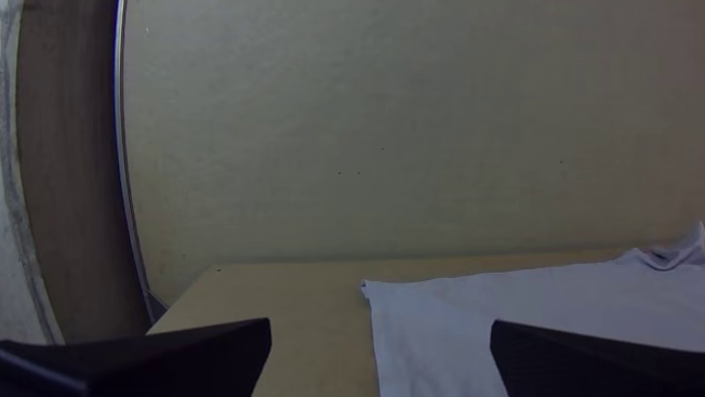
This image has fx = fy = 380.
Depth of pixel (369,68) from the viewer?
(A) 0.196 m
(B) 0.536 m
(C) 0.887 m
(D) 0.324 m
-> B
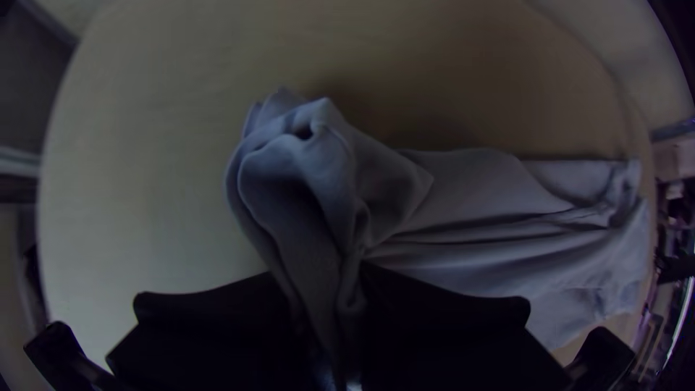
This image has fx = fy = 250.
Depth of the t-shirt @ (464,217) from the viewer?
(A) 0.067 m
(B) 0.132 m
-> B
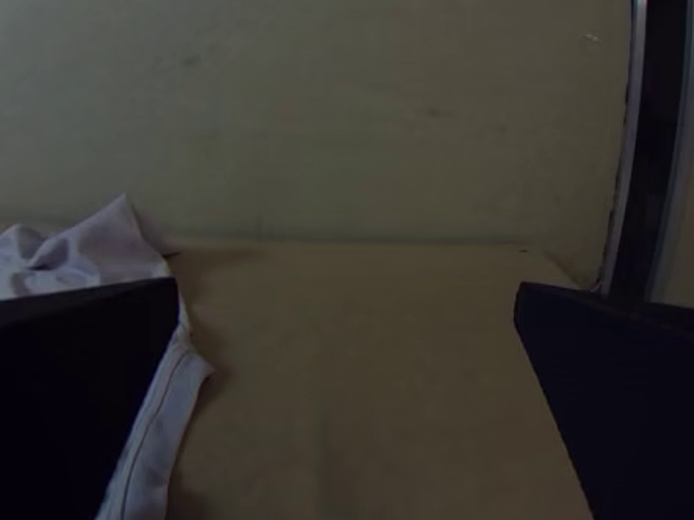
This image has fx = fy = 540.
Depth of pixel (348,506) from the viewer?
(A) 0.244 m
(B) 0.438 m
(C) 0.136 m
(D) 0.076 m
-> A
